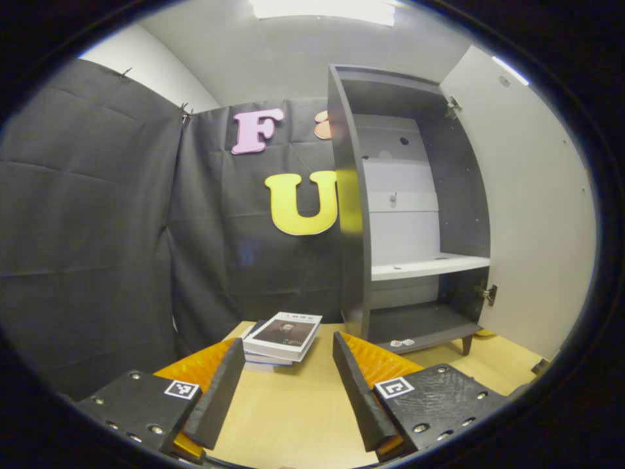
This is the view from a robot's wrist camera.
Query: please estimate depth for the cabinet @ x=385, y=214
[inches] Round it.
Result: ~12 in
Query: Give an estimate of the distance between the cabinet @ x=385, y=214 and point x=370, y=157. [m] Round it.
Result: ~0.10 m
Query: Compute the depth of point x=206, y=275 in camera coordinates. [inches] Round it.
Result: ~15 in
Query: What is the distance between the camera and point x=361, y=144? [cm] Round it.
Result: ~30 cm
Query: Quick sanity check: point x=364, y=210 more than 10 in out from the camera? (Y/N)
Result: N
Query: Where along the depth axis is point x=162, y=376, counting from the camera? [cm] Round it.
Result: ~6 cm
